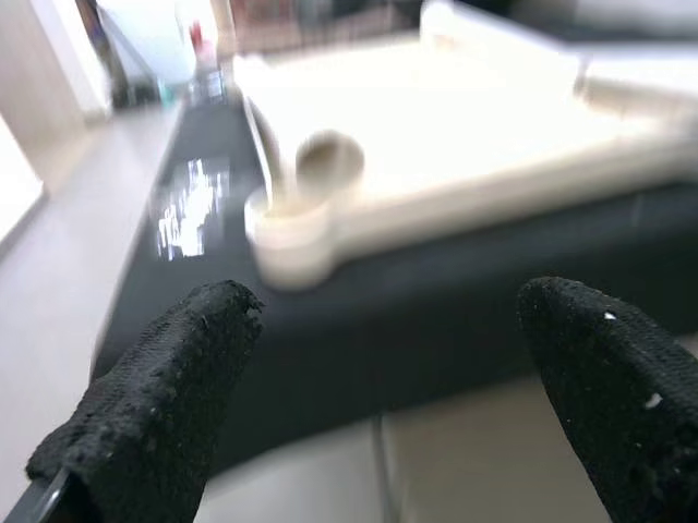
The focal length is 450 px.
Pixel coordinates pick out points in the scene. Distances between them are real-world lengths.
how far the point at (236, 195) from the point at (612, 377)
Answer: about 38.7 cm
Give the depth of the point at (177, 150) relative to the camera.
Answer: about 54.5 cm
The point at (612, 377): more than 20 cm from the lens or not? True or false?
Answer: false
Length of the straight line joining the point at (295, 277) and the point at (428, 36)?
Answer: about 59.9 cm
